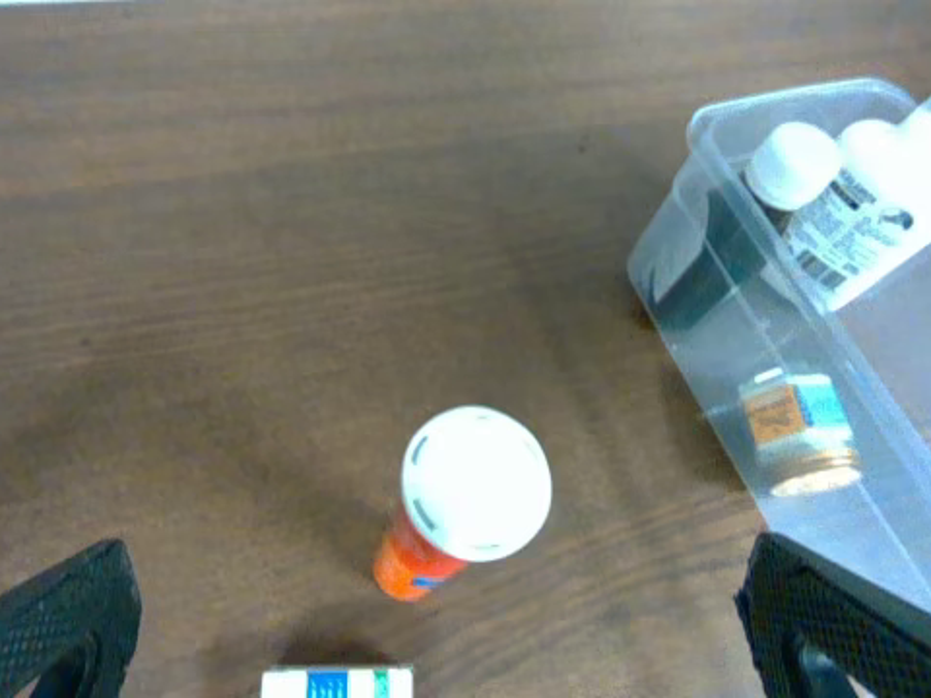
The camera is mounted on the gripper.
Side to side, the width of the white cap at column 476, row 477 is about 3.4 centimetres.
